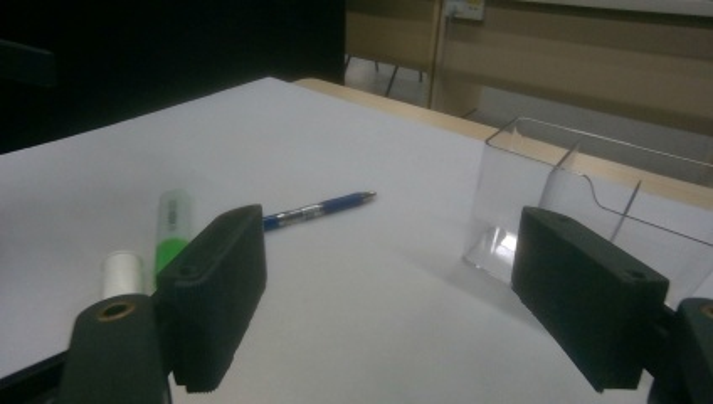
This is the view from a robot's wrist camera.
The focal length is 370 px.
Give the 3D distance separating the organiser at (587, 211) and the pen at (320, 207).
Answer: 20.8 centimetres
whether the pen at (320, 207) is farther from the viewer than the organiser at (587, 211)
Answer: yes
Checking: how far is the spot at pixel (271, 17) from the spot at pixel (565, 135)?
Answer: 123.2 centimetres
Give me the range from the camera to the spot at pixel (234, 98).
Answer: 58.5 centimetres
Report the depth value at the spot at pixel (446, 108).
Answer: 200.5 centimetres
the spot at pixel (565, 135) or the spot at pixel (271, 17) nearer to camera
Answer: the spot at pixel (565, 135)
What's the range from the camera to the spot at pixel (350, 243)?
Answer: 30.7 centimetres
I need to know: is the spot at pixel (422, 135) nearer the camera than the spot at pixel (540, 130) is?
Answer: no
